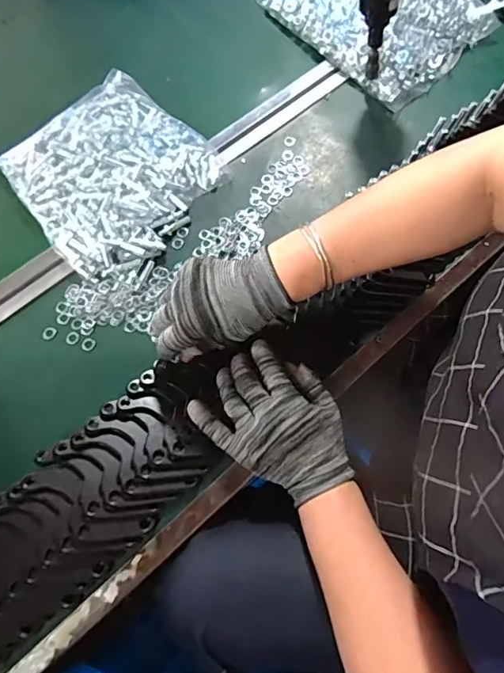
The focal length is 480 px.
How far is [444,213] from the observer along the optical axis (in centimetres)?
36.3

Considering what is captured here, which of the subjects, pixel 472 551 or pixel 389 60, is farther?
pixel 389 60

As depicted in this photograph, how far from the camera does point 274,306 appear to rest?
0.411 meters

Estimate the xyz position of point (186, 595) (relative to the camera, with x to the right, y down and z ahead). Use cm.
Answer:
(-5.0, 21.1, 44.3)

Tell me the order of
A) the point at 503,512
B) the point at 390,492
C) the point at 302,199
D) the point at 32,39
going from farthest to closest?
the point at 32,39, the point at 390,492, the point at 302,199, the point at 503,512

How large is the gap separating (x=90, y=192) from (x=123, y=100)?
5.30 inches

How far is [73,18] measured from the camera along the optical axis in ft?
2.247

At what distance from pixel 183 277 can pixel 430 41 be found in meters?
0.451

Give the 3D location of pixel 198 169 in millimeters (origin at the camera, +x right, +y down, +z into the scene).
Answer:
(-58, -194, 547)

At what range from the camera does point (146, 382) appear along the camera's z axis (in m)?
0.481

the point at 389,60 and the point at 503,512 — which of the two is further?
the point at 389,60

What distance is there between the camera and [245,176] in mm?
555

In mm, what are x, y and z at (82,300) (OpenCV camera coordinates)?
(-173, -43, 536)

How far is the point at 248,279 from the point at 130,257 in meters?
0.178

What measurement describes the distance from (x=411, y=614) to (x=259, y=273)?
0.936ft

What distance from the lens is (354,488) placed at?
1.444 ft

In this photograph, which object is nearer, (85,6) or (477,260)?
(477,260)

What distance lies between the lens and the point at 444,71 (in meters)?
0.558

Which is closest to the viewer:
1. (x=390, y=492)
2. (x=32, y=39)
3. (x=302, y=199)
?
(x=302, y=199)

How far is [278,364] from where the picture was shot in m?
0.449

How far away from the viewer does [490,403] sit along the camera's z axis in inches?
10.59

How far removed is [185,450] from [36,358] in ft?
0.618

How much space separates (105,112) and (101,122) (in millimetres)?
16
